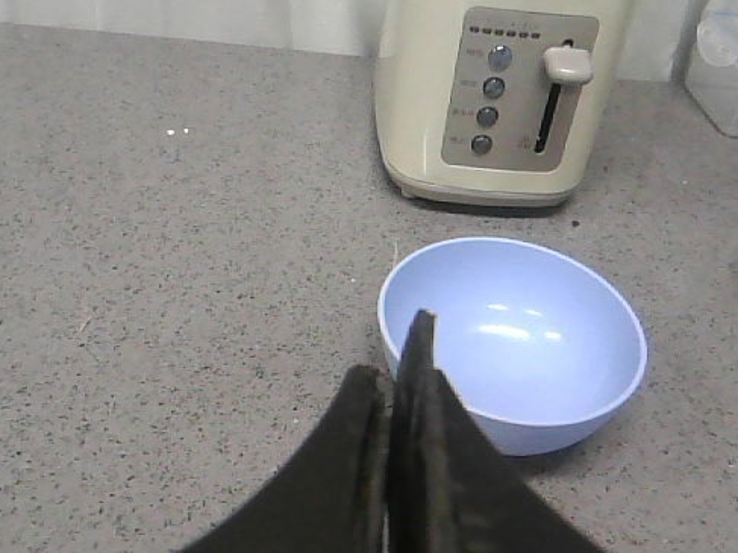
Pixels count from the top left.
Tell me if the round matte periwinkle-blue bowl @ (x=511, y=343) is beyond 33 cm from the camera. Yep.
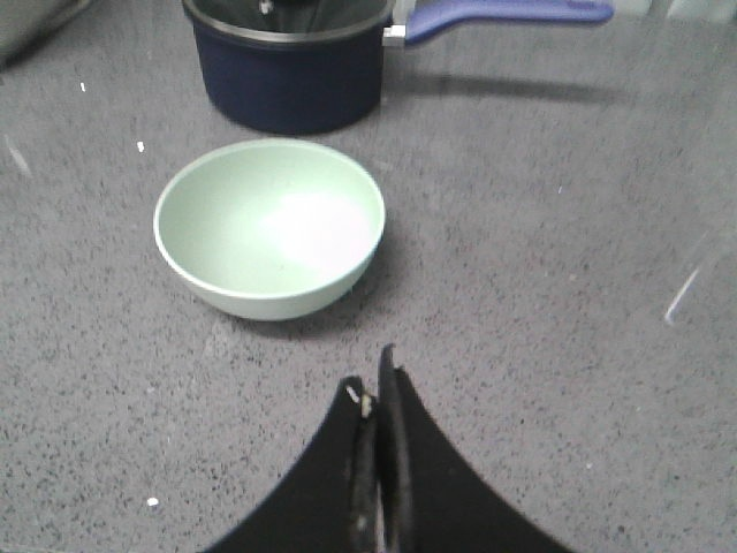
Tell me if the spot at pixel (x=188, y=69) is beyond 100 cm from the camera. Nope.
